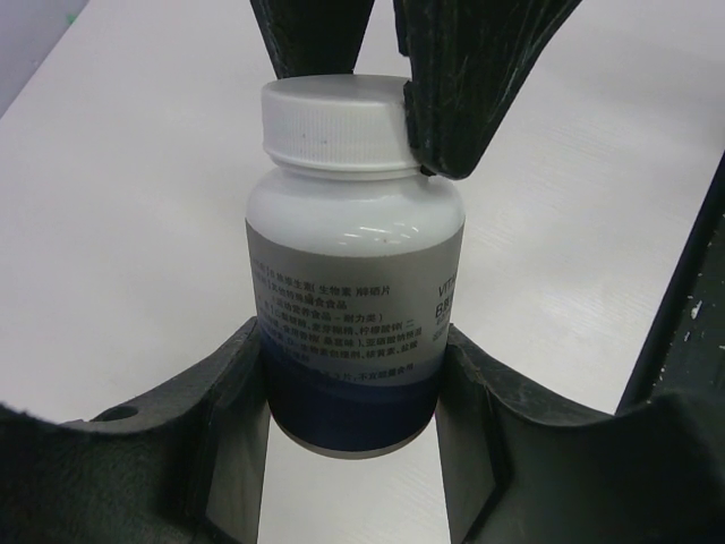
**Is pixel <70, 215> more in the foreground than pixel <542, 319>?
A) No B) Yes**
A

**Is pixel <61, 33> more in the foreground than pixel <441, 326>?
A) No B) Yes**
A

**Is pixel <214, 444> more in the foreground than pixel <236, 48>?
A) No B) Yes**
B

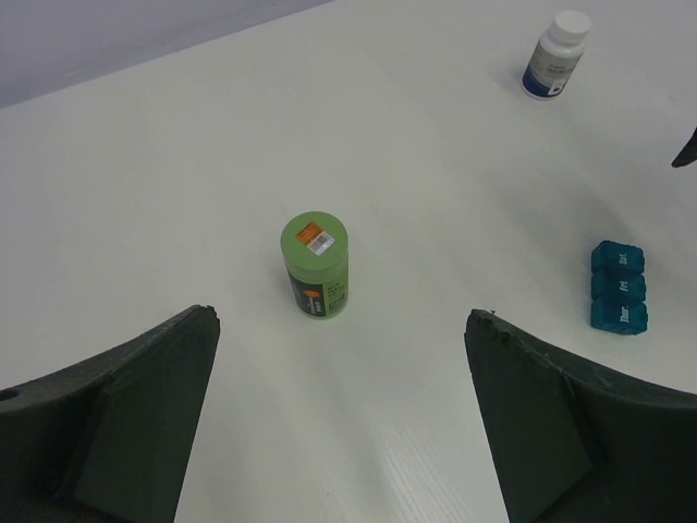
**Is pixel <111, 326> more in the foreground than pixel <142, 389>?
A) Yes B) No**
B

**Is pixel <280, 101> more in the foreground than pixel <655, 317>?
A) Yes B) No**
B

**Is pixel <183, 397> more in the foreground than pixel <258, 442>?
A) No B) Yes**
B

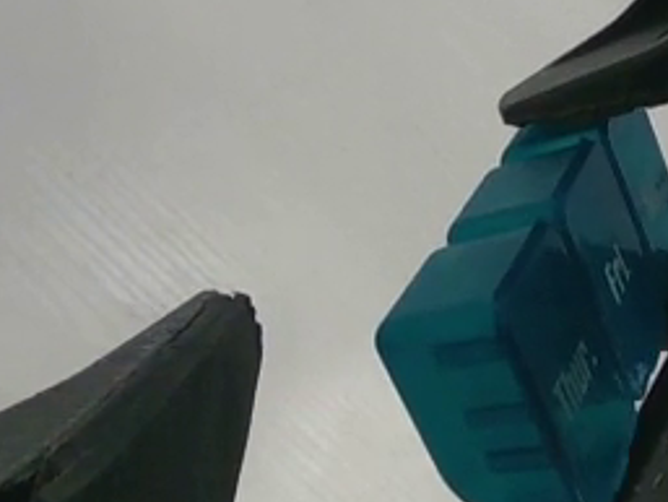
**Is pixel <625, 126> more in the foreground than pixel <61, 1>?
A) Yes B) No**
A

**Is pixel <521, 11> more in the foreground than pixel <648, 131>?
A) Yes B) No**
B

**Is pixel <523, 261> more in the foreground than pixel <492, 105>?
A) Yes B) No**
A

